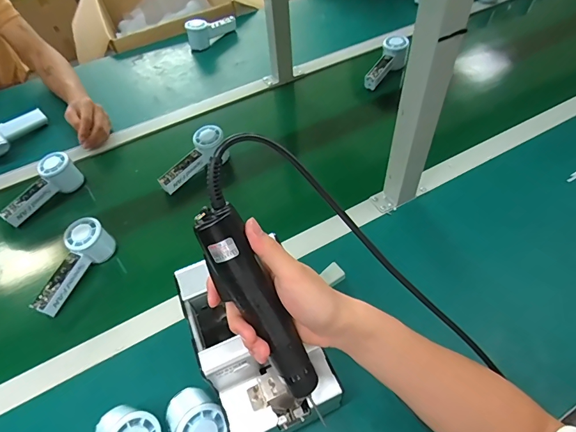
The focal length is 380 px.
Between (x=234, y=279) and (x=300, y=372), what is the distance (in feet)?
0.370

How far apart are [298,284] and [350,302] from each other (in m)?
0.062

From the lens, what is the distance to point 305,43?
113.8cm

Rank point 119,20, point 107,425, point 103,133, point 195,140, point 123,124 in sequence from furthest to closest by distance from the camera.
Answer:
point 119,20, point 123,124, point 103,133, point 195,140, point 107,425

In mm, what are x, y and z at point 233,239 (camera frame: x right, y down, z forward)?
(-43, 19, 297)

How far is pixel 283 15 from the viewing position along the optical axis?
78.3 centimetres

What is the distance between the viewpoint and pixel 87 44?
3.958 feet

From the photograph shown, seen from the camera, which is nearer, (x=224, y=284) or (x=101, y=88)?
(x=224, y=284)

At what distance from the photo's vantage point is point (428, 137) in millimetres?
542

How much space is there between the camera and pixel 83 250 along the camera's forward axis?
1.907 ft

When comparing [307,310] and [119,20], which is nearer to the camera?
[307,310]

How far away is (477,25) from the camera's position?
1.210 m

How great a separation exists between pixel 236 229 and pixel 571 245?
57.4 cm

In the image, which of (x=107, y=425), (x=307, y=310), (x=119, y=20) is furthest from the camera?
(x=119, y=20)

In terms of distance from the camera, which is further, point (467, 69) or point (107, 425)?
point (467, 69)

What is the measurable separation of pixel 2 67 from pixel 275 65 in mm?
774

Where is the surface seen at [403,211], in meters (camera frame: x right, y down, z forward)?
(0.191, -0.007, 0.626)

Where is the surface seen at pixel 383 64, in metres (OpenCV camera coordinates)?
(0.223, -0.353, 0.878)

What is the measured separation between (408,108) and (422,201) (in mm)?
181

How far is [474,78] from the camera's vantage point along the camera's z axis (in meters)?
1.825

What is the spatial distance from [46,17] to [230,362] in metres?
2.628

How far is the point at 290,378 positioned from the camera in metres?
0.347

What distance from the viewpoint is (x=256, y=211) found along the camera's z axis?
794mm
